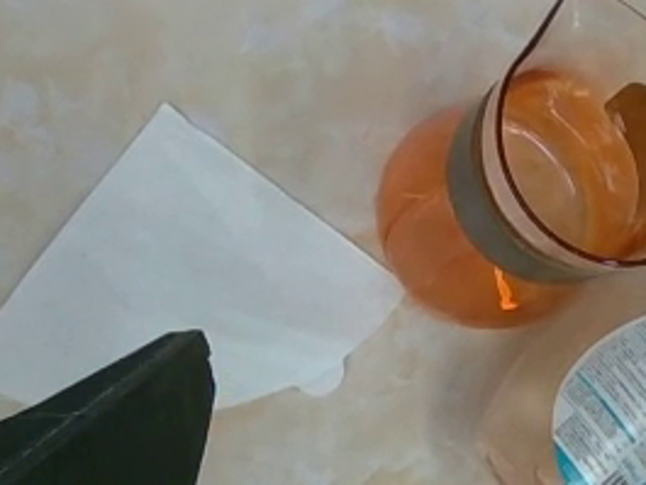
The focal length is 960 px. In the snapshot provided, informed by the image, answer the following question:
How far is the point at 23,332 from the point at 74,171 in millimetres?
60

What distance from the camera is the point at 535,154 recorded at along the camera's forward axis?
0.968ft

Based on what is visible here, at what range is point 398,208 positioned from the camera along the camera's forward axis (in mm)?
361

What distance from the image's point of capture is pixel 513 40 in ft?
1.28

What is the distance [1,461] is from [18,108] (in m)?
0.28

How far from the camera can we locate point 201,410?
0.15m

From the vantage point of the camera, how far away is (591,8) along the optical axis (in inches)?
10.42

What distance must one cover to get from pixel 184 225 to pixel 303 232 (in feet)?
0.14

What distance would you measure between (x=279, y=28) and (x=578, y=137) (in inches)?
5.30

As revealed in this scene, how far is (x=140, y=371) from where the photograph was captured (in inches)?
5.13

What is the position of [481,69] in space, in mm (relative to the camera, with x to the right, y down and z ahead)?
(65, -71, 388)

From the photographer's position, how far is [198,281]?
36.0cm

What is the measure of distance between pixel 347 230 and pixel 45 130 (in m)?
0.12

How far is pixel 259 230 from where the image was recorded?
14.41 inches

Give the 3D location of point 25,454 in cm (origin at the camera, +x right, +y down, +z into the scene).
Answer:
(-3.0, 2.1, 10.2)

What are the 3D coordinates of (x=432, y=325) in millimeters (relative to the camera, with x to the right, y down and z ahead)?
(43, 32, 368)

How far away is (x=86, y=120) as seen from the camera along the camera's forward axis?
36.4cm

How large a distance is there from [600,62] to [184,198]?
162mm
